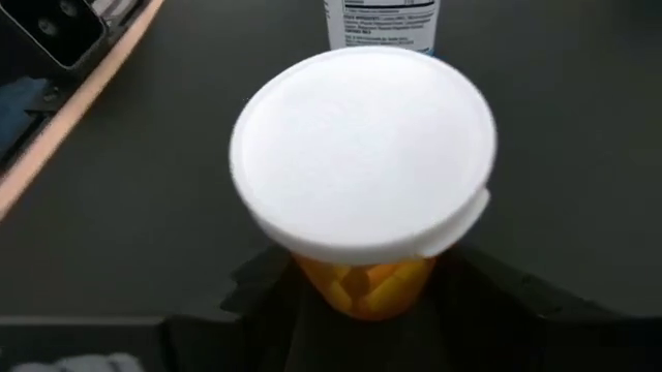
Q1. Is a gripper opening of 10cm wide enough to fit around the white cap near (364, 143)? Return a boolean.
A1. true

Q2. With the white cap near (364, 143) as the destination, does the white bottle travel closer to the camera or farther from the camera?
A2. closer

Q3. Which way does the white bottle have to go in the picture to reach the white cap near (364, 143)? Up or down?
A3. down

